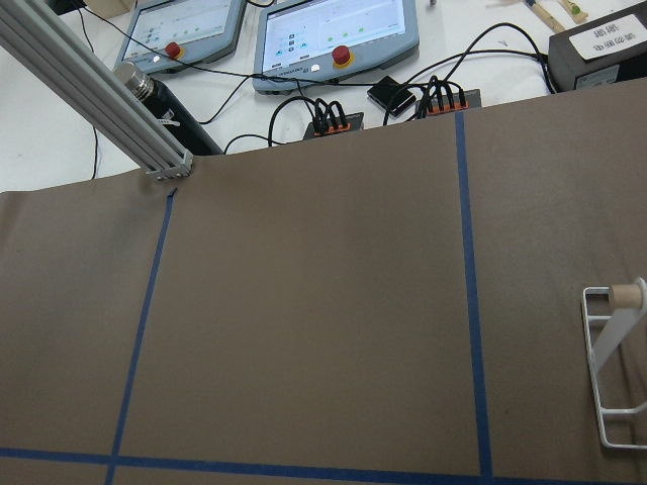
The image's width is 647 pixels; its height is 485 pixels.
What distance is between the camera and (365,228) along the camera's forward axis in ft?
1.764

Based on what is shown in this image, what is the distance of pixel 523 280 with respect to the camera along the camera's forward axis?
453mm

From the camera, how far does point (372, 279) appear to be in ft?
1.663

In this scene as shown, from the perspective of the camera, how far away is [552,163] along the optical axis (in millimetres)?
495

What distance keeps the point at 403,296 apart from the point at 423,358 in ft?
0.218

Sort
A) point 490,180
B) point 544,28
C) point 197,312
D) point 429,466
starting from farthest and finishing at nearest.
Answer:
point 544,28, point 197,312, point 490,180, point 429,466

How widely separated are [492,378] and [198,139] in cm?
54.0

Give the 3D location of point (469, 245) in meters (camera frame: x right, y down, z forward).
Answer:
(0.151, 0.004, 0.487)

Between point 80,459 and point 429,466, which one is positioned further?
point 80,459

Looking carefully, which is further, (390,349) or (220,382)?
(220,382)

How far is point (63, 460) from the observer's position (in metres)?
0.540

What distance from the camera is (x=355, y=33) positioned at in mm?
796

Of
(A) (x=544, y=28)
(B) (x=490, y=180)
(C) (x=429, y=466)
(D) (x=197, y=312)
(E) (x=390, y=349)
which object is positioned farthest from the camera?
(A) (x=544, y=28)

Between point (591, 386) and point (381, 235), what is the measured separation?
0.807 ft

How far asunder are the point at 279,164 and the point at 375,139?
0.132 metres

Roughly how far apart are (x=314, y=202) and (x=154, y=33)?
2.298ft

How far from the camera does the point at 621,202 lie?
0.453m

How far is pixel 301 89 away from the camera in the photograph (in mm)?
814

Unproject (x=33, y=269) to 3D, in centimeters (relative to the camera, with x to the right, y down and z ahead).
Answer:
(-43.8, 4.3, 70.2)

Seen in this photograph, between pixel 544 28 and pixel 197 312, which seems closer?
pixel 197 312

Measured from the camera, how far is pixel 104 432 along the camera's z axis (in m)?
0.537

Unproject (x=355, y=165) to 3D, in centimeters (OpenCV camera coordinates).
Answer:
(3.8, -9.5, 58.2)

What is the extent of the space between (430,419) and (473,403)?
0.042 m
